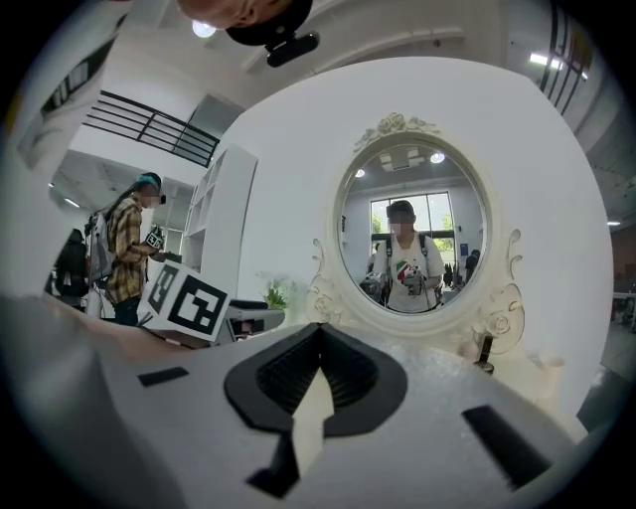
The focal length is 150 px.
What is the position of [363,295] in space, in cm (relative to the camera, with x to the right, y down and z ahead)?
(13.0, 13.5, 43.3)

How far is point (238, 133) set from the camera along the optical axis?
1715 millimetres

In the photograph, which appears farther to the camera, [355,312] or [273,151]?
[273,151]

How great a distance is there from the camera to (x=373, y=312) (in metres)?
0.389

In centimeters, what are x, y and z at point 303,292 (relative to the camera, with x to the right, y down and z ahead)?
(-6.3, 15.9, 56.0)

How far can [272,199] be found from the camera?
800 millimetres

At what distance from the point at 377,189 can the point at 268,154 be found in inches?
34.62

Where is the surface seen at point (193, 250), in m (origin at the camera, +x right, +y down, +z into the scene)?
(-1.233, -0.011, 1.208)

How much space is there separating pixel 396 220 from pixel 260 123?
170.1 cm

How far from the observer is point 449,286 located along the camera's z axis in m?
0.318

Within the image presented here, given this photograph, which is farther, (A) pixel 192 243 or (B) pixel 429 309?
(A) pixel 192 243

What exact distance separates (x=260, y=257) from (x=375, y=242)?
60.1 cm

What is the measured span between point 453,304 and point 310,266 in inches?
18.27

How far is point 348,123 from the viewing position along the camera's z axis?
1.799 feet

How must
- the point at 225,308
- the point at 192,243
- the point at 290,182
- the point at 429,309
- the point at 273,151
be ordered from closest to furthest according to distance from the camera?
the point at 225,308 < the point at 429,309 < the point at 290,182 < the point at 273,151 < the point at 192,243

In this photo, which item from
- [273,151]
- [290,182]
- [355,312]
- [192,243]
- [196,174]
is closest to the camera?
[355,312]

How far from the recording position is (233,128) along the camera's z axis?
2.190 meters

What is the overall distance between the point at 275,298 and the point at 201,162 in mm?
3888

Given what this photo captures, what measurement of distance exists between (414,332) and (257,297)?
72.7 cm

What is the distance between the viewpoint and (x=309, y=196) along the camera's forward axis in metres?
0.619

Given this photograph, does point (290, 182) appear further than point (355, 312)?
Yes

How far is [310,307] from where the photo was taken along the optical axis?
0.524m

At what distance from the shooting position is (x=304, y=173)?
0.663 meters
